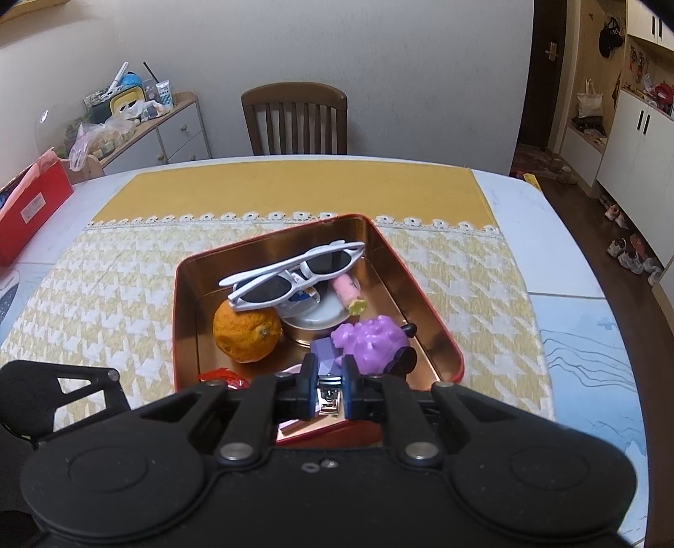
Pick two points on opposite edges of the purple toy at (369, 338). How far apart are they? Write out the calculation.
Actual size ≈ 3.7 cm
Edges: (354, 323), (391, 361)
Apparent size = √((391 − 354)² + (361 − 323)²) = 53 px
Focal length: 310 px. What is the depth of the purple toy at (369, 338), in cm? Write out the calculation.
Distance from the camera = focal length × actual size / apparent size = 310 × 3.7 / 53 = 21.6 cm
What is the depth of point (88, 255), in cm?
38.4
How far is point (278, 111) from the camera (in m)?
1.04
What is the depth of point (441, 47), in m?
0.79
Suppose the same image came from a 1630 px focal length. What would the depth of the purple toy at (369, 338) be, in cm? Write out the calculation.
Distance from the camera = focal length × actual size / apparent size = 1630 × 3.7 / 53 = 113.8 cm
